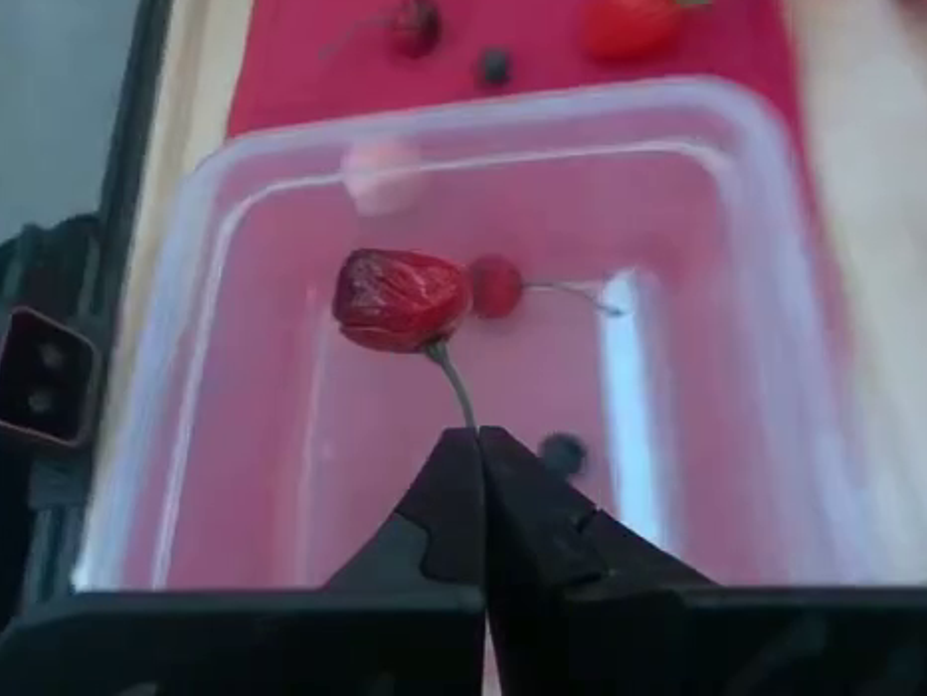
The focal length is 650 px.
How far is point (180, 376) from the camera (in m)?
0.188
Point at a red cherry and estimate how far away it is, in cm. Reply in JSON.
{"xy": [498, 285], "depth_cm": 22.4}
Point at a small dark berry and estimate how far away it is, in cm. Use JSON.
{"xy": [565, 454], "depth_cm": 20.1}
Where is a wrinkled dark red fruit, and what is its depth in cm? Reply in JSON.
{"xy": [400, 297], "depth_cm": 11.4}
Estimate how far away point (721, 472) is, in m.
0.193
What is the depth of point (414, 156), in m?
0.202
